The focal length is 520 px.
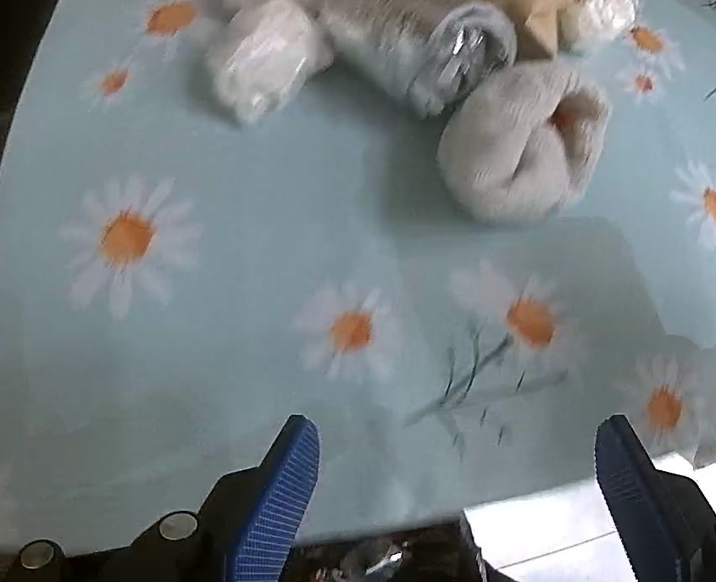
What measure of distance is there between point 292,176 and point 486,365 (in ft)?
0.377

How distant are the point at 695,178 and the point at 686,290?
77 millimetres

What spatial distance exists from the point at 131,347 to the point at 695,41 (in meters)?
0.416

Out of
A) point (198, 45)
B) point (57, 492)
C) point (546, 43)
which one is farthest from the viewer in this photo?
point (198, 45)

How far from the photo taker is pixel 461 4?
0.565ft

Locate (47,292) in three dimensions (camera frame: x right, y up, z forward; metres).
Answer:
(-0.133, 0.000, 0.195)

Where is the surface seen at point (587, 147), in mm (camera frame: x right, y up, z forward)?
(95, 62, 200)

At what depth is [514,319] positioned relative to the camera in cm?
21.1

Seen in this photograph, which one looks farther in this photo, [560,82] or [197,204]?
[197,204]

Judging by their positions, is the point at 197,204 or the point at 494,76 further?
the point at 197,204

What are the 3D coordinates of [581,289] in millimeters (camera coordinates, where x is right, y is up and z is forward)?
(100, 1, 219)

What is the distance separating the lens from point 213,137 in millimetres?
227

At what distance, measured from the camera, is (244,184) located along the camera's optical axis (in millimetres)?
221

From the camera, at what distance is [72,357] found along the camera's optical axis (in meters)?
0.188

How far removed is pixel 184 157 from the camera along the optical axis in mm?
222

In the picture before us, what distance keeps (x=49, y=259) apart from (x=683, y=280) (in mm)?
300

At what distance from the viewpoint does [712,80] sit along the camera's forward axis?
29.1cm

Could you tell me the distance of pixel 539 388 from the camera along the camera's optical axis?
202 mm

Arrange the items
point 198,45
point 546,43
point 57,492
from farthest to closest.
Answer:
point 198,45 → point 546,43 → point 57,492

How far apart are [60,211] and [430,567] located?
538 mm

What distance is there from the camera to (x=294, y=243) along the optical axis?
0.700 feet

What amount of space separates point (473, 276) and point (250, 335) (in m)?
0.094

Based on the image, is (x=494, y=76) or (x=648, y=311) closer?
(x=494, y=76)
